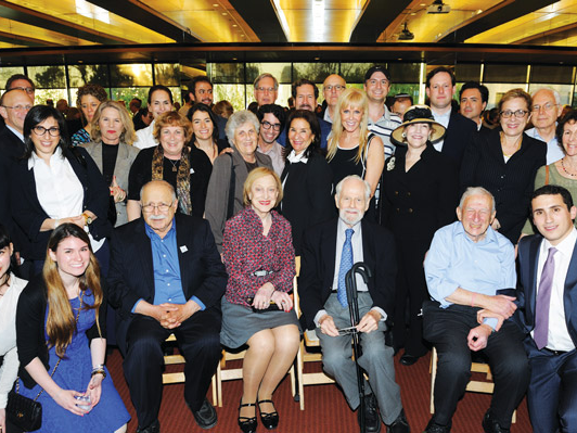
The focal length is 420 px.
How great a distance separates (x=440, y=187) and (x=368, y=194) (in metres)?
0.65

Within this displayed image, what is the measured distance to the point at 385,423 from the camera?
2.77 metres

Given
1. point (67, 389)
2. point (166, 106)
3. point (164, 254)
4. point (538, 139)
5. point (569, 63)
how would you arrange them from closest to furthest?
point (67, 389) → point (164, 254) → point (538, 139) → point (166, 106) → point (569, 63)

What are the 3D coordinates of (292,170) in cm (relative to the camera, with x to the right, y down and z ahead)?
(3, -38, 356)

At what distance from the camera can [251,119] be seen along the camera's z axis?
12.0ft

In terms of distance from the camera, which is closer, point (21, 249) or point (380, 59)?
point (21, 249)

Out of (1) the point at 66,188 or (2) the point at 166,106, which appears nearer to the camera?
(1) the point at 66,188

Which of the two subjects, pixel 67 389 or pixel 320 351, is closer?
pixel 67 389

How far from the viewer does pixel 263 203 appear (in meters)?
3.09

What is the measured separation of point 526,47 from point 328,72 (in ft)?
17.0

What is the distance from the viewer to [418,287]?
3506mm

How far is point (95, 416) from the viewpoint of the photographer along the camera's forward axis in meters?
2.46

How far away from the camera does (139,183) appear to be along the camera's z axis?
354 cm

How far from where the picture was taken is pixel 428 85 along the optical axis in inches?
161

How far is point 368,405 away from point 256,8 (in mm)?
7956

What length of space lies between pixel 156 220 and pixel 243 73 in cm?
1052

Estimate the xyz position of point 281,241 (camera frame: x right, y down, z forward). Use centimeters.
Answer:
(-5, 19, 318)

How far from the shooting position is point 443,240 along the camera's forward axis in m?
2.99

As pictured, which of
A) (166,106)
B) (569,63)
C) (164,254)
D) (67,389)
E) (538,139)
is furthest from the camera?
(569,63)

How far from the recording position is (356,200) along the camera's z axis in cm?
302

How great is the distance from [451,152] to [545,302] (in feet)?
5.45

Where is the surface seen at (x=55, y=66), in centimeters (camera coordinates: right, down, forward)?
(-654, -421, 1200)

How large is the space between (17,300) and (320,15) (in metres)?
9.55
